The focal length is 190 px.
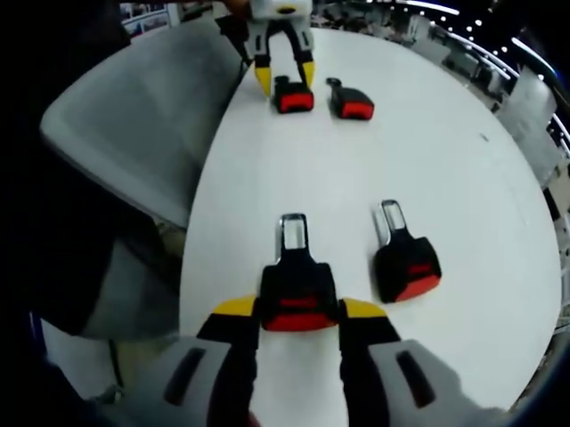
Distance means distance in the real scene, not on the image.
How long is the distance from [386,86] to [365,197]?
12.90 inches

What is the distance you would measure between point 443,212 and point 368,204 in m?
0.099

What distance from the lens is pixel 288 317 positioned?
10.5cm

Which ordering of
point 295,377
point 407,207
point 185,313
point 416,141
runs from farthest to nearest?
point 416,141 → point 407,207 → point 185,313 → point 295,377

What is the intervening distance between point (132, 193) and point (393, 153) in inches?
10.92

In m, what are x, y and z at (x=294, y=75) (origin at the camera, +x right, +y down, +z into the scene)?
(0.006, -0.293, 0.307)

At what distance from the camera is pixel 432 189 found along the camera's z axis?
0.175 m

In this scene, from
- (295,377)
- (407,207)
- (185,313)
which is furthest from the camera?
(407,207)

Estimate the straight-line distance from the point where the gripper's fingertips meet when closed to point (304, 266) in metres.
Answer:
0.028

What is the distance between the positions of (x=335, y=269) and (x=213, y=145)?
0.198m

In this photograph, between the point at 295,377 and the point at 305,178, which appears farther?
the point at 305,178

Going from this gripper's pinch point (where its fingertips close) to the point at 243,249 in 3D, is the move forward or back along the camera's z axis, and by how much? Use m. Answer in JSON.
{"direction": "forward", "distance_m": 0.025}

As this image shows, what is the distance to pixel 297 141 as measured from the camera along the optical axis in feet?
0.673

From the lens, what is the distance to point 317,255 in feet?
0.483

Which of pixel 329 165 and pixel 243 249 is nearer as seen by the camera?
pixel 243 249

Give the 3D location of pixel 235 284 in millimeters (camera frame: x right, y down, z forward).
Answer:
(-44, 53, 137)

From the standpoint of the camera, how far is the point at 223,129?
8.77 inches

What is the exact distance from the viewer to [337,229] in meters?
0.157

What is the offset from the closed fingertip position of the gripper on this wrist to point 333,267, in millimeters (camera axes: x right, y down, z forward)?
(29, -22, 17)

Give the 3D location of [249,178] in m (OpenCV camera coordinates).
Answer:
(-0.042, -0.039, 0.183)

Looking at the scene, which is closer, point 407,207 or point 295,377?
point 295,377

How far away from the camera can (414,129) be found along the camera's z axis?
0.227m

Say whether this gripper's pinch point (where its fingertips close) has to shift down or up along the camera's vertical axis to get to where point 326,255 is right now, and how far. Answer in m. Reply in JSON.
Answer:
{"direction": "up", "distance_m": 0.031}

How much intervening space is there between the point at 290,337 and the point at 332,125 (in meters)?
0.237

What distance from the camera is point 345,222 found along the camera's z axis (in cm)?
15.9

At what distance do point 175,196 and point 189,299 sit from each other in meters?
0.102

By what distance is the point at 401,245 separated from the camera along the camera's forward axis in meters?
0.123
